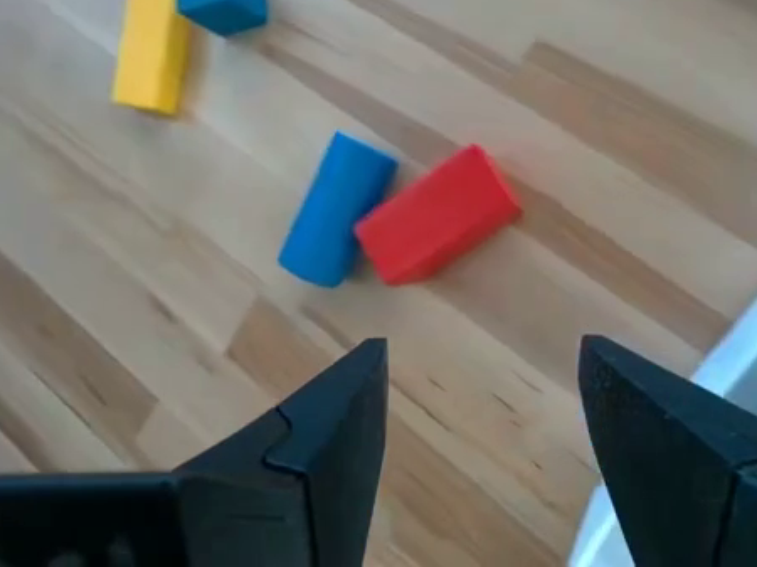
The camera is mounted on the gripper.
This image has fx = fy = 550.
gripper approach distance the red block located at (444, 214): 0.111m
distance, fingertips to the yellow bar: 0.255m
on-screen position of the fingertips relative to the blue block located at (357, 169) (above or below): below
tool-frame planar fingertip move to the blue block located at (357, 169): left: 0.044m, up: 0.014m
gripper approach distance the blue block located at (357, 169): 0.131m
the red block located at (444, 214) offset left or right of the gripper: left: 0.008m
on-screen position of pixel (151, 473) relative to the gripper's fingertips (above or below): below
